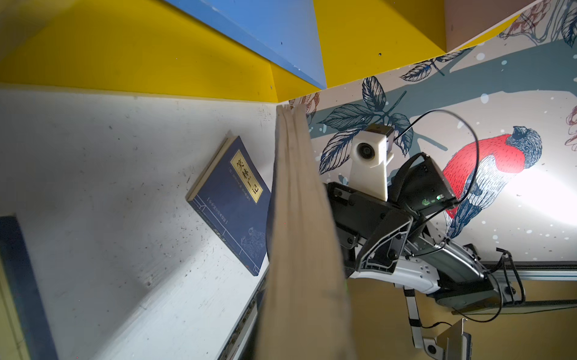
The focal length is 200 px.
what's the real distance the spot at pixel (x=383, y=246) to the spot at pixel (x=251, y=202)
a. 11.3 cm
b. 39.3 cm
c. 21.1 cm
c

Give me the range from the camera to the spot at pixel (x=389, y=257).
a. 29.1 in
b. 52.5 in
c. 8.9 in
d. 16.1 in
c

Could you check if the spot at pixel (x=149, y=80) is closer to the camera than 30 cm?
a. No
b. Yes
b

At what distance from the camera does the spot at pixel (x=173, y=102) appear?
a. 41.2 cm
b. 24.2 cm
b

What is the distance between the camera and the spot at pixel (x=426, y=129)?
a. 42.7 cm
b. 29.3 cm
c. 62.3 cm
c

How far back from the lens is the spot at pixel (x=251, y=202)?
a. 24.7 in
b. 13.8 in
b

